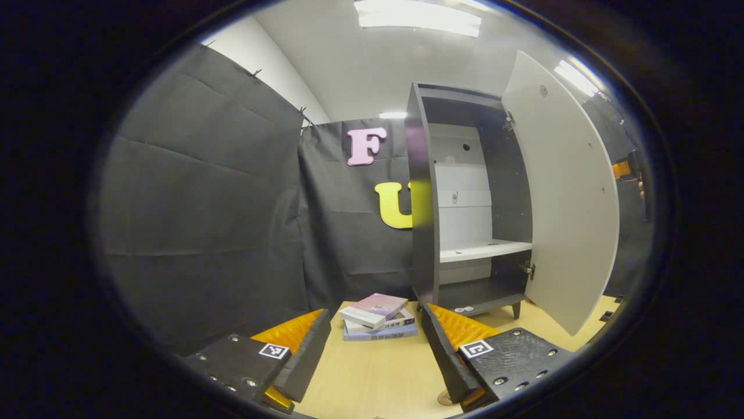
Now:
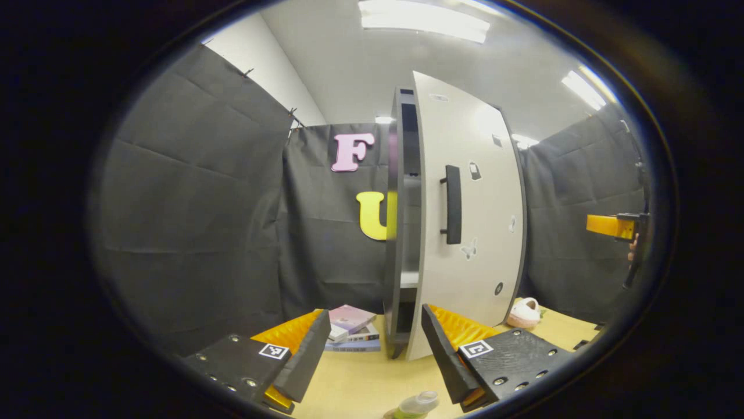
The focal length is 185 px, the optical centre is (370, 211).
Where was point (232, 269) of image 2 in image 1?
[257, 266]
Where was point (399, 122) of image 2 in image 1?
[421, 114]
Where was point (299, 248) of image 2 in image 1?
[322, 242]
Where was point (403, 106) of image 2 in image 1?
[423, 99]
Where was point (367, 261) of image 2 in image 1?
[391, 249]
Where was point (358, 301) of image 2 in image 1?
[385, 290]
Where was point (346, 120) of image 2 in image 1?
[354, 116]
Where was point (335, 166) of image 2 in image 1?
[350, 160]
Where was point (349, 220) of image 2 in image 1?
[370, 211]
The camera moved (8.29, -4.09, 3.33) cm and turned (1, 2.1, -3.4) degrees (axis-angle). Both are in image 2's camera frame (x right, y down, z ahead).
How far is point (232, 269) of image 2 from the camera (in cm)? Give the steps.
In image 1: (257, 266)
Lens distortion: too large to triangulate
Depth by eye ≈ 67.5 cm
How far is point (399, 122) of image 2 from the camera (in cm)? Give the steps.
In image 1: (421, 114)
Lens distortion: too large to triangulate
Depth by eye ≈ 47.3 cm
